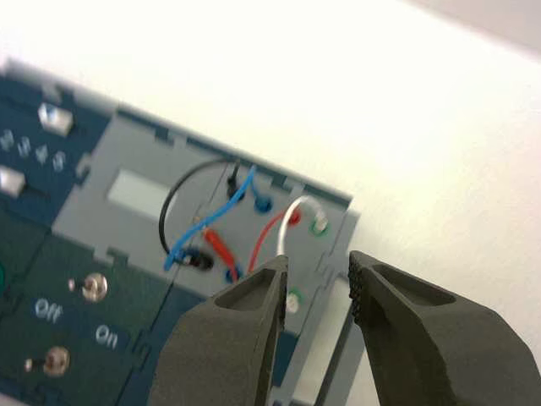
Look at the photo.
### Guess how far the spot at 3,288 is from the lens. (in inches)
approximately 10.5 inches

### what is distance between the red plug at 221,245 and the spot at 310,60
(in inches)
approximately 9.6 inches

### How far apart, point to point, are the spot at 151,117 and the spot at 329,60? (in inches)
approximately 8.2 inches

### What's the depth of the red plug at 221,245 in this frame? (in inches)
approximately 10.3 inches

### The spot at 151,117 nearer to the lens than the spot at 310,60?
yes

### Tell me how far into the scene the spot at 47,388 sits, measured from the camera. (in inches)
approximately 9.9 inches

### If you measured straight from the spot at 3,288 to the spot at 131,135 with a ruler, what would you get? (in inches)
approximately 5.5 inches

